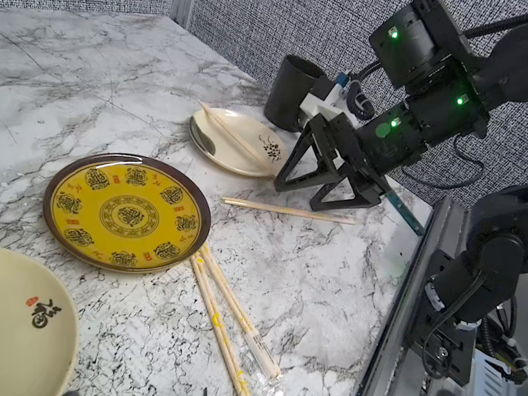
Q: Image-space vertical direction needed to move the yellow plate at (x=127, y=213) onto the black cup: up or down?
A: up
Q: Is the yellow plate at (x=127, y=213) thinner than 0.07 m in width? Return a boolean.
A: false
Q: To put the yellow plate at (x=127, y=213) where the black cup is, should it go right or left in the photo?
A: right
